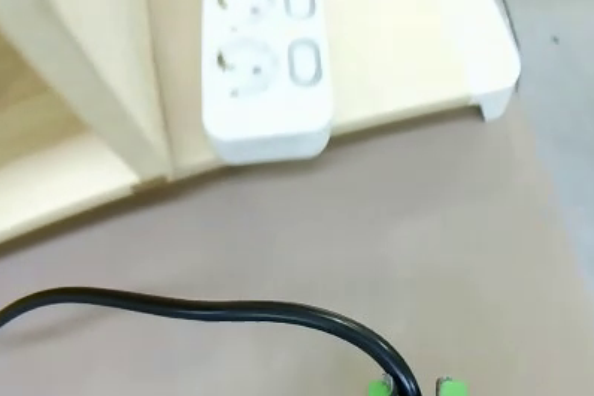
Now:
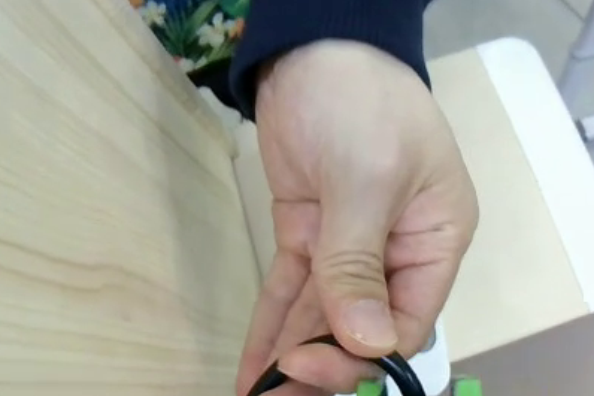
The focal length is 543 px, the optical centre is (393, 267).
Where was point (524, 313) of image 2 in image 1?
[405, 90]
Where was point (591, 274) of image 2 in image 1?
[473, 64]
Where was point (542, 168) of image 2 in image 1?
out of view
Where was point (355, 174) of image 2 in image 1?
out of view
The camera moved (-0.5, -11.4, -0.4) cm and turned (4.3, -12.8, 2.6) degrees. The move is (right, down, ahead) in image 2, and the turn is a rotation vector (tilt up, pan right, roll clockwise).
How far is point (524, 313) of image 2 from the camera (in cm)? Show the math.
In image 1: (405, 90)
Lens distortion: too large to triangulate
Depth ≈ 32.3 cm
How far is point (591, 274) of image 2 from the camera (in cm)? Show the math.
In image 1: (473, 64)
Lens distortion: too large to triangulate
Depth ≈ 32.3 cm
